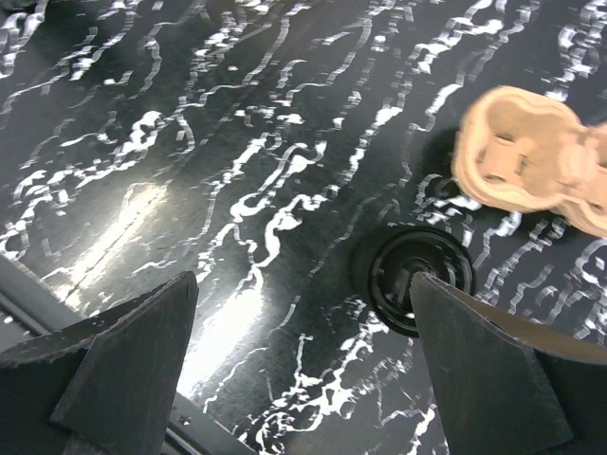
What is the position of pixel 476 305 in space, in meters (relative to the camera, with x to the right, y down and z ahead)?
(0.048, 0.021, 0.105)

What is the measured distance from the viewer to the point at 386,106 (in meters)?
0.398

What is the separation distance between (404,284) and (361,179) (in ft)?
0.430

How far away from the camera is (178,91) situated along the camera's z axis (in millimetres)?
382

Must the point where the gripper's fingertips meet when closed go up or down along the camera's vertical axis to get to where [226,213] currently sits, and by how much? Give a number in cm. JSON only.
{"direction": "up", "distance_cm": 3.7}

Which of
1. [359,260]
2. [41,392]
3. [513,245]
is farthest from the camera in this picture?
[513,245]

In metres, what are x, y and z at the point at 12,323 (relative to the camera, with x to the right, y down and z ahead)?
(-0.286, 0.090, 0.357)

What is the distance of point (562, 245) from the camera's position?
0.404 m

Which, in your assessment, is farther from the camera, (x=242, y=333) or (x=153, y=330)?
(x=242, y=333)

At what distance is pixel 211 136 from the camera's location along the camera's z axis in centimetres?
38.2

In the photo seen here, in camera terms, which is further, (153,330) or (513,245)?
(513,245)

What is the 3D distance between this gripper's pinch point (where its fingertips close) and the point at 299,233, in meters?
0.235

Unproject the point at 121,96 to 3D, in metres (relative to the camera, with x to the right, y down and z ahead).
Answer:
(-0.190, -0.139, 0.378)

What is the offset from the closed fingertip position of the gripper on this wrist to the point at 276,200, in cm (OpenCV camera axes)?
(-3.0, -5.1, 23.4)

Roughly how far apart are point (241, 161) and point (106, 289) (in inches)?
7.30

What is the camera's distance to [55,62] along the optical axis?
37.5cm

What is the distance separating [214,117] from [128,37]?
0.123 meters

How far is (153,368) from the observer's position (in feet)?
0.351

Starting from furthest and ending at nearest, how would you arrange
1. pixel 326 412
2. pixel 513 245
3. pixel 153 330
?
pixel 513 245, pixel 326 412, pixel 153 330

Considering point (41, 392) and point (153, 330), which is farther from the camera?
point (153, 330)

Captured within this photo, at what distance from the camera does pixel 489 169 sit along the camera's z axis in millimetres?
376

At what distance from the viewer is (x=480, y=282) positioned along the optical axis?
1.295ft

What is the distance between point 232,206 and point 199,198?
0.034m

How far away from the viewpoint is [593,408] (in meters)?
0.056

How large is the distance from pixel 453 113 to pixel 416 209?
0.115 metres

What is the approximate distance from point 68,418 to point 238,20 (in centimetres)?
41.5

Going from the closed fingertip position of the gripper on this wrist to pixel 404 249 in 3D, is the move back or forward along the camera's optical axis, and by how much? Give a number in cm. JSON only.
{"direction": "forward", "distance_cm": 15.5}
